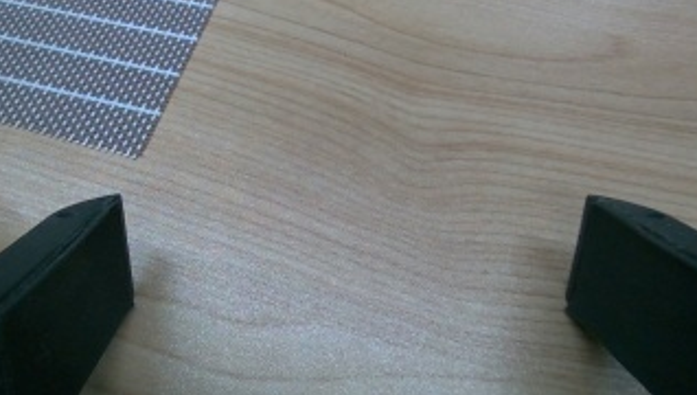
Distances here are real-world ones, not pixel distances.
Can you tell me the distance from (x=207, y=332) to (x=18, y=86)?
82 mm

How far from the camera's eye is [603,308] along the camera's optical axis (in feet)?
0.267

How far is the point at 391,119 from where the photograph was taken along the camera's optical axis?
11.8 centimetres

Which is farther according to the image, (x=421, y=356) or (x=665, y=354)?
(x=421, y=356)

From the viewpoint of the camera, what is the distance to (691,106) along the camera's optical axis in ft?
0.416

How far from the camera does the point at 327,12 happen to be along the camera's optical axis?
5.20 inches

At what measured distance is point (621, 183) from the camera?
0.116 m

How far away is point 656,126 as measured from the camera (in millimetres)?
123

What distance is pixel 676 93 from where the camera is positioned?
0.128m

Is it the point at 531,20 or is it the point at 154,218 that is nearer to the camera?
the point at 154,218

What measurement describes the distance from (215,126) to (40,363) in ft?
0.224

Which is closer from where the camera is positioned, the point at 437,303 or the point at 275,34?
the point at 437,303

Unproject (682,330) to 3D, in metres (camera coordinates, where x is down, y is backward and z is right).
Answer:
(0.018, -0.069, 0.045)

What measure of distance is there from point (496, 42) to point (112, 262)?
110mm

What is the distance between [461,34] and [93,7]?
0.339 feet

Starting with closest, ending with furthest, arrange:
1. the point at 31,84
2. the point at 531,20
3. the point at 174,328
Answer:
1. the point at 174,328
2. the point at 31,84
3. the point at 531,20

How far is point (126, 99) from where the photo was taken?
11.5 centimetres

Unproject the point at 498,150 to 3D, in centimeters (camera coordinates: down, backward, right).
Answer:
(-1.1, -11.7, 3.6)

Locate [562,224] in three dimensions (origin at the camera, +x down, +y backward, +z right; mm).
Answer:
(6, -110, 47)

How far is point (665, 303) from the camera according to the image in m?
0.071

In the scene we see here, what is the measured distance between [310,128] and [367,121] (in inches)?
0.55

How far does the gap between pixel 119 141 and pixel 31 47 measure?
0.042 meters

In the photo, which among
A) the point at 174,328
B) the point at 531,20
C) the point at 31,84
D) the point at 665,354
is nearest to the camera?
the point at 665,354
